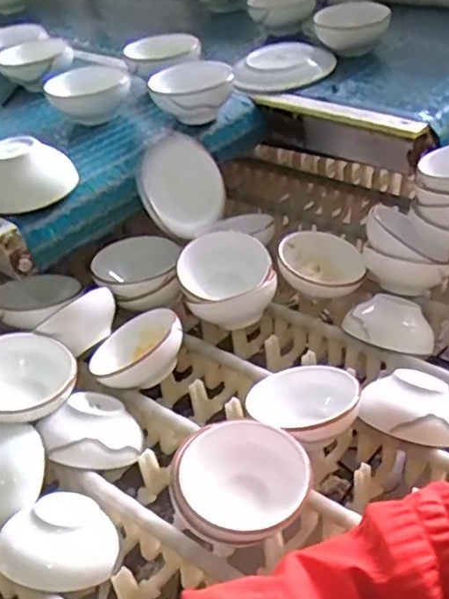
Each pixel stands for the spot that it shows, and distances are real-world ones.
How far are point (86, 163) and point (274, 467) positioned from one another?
457mm

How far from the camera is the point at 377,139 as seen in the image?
75.9 centimetres

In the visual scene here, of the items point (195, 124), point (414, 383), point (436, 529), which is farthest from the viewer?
point (195, 124)

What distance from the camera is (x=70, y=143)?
2.768 feet

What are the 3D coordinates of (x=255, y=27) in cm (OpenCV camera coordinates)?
(5.7, -44.5, 108.5)

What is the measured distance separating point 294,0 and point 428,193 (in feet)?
1.663

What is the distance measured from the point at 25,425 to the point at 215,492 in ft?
0.683

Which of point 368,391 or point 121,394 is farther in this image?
point 121,394

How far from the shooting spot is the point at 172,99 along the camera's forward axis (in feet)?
2.623

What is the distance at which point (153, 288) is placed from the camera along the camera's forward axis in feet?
2.445

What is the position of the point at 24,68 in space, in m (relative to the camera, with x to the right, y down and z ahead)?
(-0.287, -0.331, 0.990)

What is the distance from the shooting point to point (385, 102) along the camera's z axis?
796mm

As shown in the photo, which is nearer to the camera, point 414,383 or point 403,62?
point 414,383

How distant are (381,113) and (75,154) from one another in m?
0.384

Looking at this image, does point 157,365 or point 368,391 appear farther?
point 157,365

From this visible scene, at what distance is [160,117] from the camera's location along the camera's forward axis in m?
0.874

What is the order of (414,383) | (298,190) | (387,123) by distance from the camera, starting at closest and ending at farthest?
(414,383) → (387,123) → (298,190)

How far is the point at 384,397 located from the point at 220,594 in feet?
0.944

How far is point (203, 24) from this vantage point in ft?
3.986

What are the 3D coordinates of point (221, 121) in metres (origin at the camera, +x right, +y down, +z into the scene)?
(-0.001, -0.233, 0.857)

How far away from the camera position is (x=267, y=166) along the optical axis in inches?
42.73

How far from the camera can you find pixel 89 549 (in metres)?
0.508

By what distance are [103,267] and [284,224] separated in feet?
1.031
